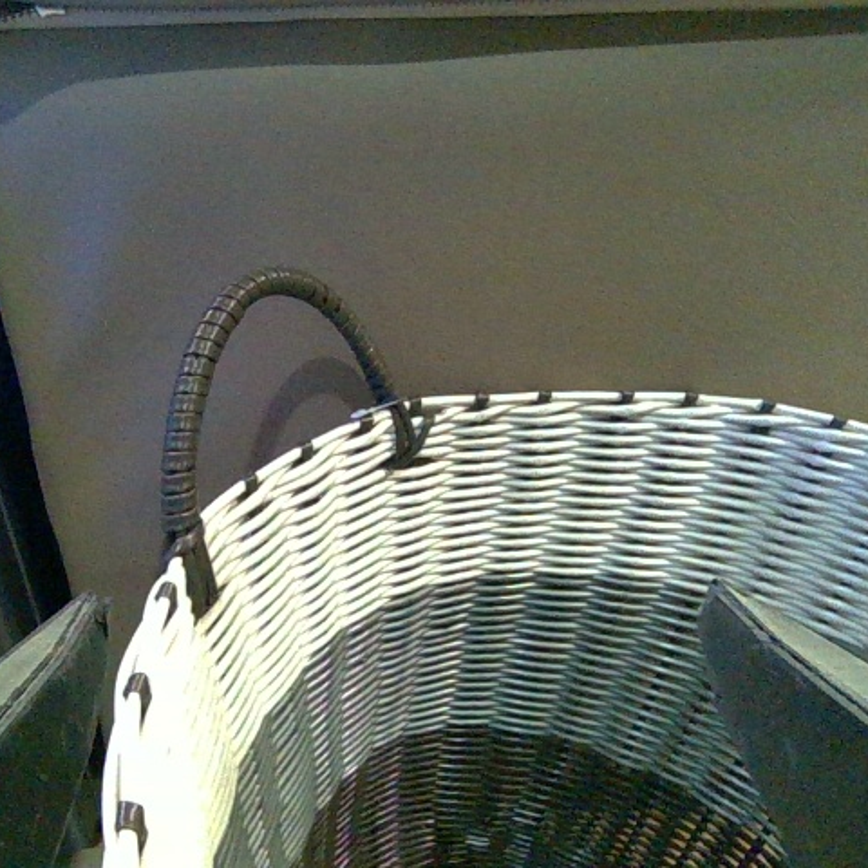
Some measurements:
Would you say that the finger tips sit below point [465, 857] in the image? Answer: No
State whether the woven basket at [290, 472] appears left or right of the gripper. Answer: Left
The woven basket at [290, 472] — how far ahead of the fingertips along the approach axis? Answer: 18.1cm
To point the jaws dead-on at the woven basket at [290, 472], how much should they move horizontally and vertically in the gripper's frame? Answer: Left: 2.4cm and down: 9.4cm
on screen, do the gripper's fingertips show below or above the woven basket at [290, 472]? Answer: Below
